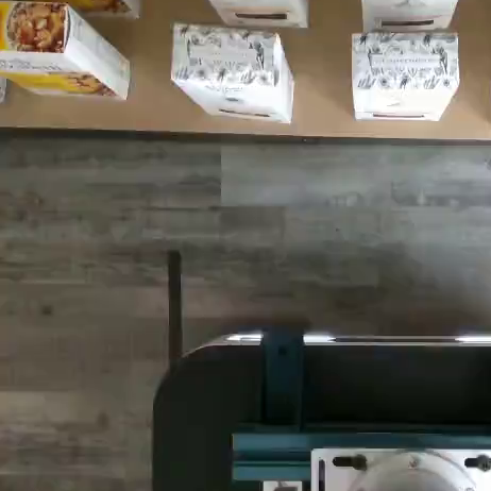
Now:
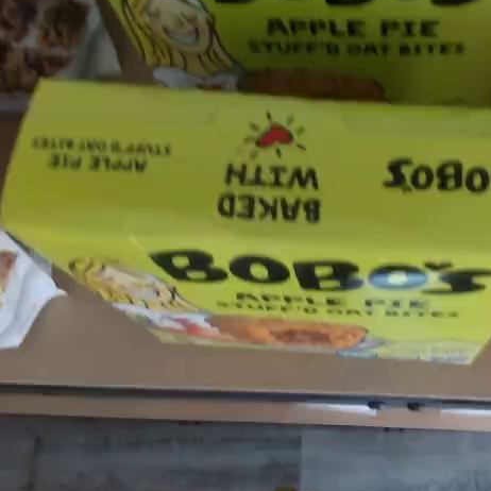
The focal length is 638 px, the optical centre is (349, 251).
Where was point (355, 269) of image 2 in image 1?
out of view
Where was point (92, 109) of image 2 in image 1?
out of view
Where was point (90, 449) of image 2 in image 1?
[6, 163]
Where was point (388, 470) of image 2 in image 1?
[307, 182]
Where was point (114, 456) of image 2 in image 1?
[31, 170]
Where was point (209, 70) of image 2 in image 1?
out of view
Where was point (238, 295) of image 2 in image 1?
out of view
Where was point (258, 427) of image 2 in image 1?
[176, 142]
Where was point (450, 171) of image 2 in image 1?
out of view
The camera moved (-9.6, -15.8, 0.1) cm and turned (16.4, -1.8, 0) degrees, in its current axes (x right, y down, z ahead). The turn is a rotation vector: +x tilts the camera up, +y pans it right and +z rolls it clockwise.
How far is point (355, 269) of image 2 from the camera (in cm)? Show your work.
In image 1: out of view, so can't triangulate
Depth by eye ≈ 18.9 cm
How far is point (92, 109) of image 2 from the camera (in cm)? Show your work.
In image 1: out of view, so can't triangulate
Depth by eye ≈ 19.0 cm
